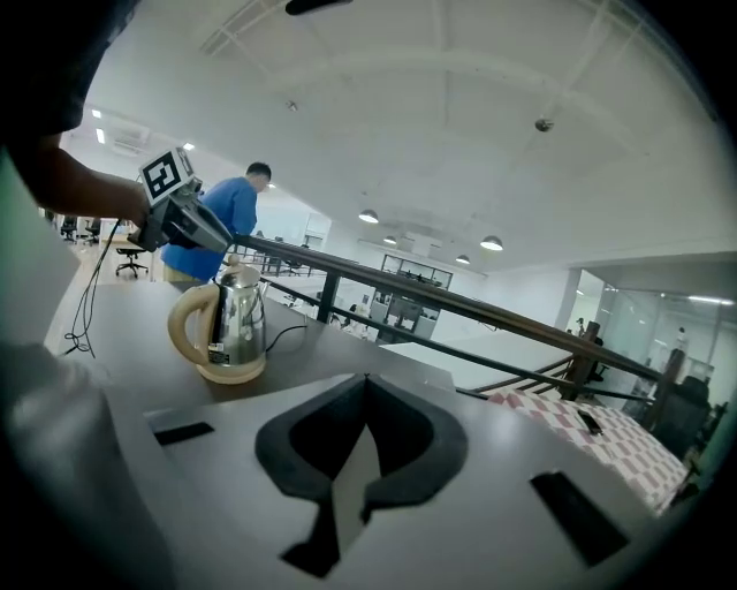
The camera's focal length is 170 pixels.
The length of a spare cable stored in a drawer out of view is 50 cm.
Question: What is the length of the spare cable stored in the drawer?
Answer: The spare cable is 50 cm long.

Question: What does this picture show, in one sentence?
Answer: It shows a wide-angle view of a metal kettle with a cream handle on a grey table in a bright office, with black gripper jaws in the foreground and a hand-held gripper nearby.

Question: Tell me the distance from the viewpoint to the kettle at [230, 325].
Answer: About 26.2 cm.

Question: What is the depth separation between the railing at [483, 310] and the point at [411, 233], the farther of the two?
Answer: About 565.6 cm.

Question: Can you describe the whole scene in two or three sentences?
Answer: A fisheye camera looks over dark gripper jaws at a grey table, where a shiny kettle with a cream handle and base stands near a gripper carrying a black-and-white marker. A person in blue stands behind the table beside a dark railing. Beyond it is a bright office space with a white ceiling, hanging lamps and office chairs, and a red-and-white checked cloth lies to the right.

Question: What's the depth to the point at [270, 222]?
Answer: About 569.0 cm.

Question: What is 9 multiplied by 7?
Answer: It is 63.

